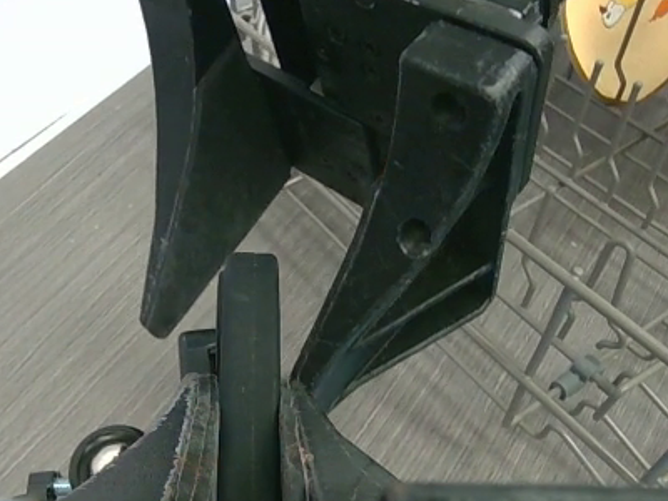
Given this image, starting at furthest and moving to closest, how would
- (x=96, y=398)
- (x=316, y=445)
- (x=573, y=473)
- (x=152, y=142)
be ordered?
(x=152, y=142) > (x=96, y=398) > (x=573, y=473) > (x=316, y=445)

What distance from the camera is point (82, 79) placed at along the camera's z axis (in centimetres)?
63.0

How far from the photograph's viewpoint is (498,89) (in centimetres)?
12.5

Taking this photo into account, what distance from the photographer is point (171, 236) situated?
198 millimetres

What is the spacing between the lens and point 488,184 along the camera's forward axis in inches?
6.30

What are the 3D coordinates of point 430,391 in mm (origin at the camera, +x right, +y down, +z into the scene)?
(57, 86, 398)

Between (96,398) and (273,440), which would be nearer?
(273,440)

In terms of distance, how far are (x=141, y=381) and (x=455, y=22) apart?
33.1 centimetres

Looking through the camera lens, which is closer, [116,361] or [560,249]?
[116,361]

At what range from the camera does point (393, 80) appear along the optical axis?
0.162m

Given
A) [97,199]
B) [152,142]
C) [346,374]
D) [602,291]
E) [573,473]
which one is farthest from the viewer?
[152,142]

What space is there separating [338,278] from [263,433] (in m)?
0.061

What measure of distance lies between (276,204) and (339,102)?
319 millimetres

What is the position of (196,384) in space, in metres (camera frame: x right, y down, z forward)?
(-0.028, 0.027, 0.129)

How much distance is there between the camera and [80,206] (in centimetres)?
50.6

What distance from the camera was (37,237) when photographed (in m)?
0.484

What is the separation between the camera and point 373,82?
0.168m

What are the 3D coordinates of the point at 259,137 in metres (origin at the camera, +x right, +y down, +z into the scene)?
(-0.024, -0.036, 0.213)

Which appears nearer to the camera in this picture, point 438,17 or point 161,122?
point 438,17

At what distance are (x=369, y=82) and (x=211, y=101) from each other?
0.046 metres

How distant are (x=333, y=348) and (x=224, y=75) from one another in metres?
0.081

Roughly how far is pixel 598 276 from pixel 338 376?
31.4 cm

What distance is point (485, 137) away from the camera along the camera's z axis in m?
0.132
